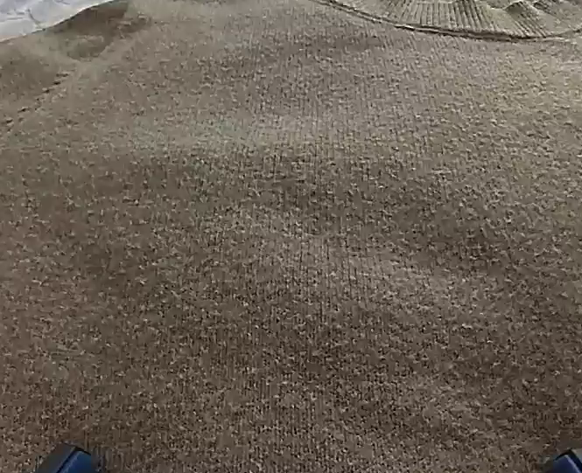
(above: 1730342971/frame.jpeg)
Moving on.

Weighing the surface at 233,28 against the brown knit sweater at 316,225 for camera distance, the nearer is the brown knit sweater at 316,225.
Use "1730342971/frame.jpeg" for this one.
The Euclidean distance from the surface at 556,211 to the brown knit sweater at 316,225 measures 6 cm.
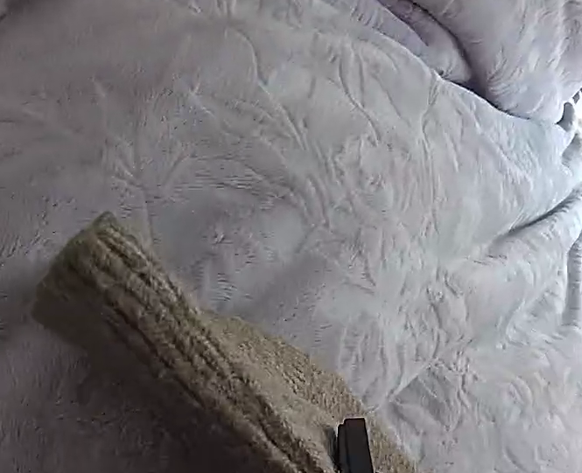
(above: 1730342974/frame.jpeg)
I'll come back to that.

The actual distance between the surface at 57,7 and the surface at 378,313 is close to 16 cm.
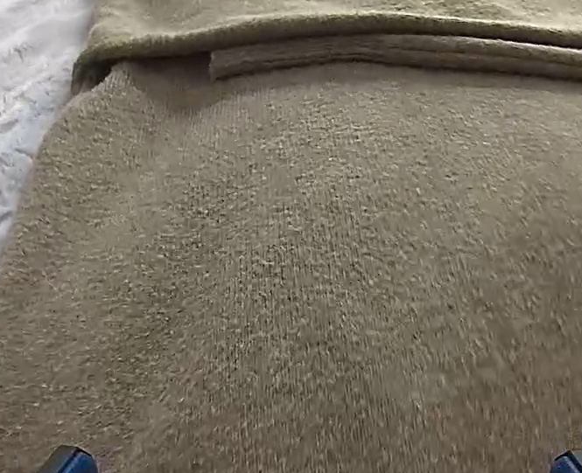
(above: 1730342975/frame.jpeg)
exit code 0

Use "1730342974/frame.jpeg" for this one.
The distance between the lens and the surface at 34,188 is 13 cm.
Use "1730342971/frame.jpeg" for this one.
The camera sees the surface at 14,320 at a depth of 12 cm.
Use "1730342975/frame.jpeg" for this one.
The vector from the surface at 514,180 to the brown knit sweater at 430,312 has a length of 6 cm.
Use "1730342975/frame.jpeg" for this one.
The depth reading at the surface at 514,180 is 16 cm.
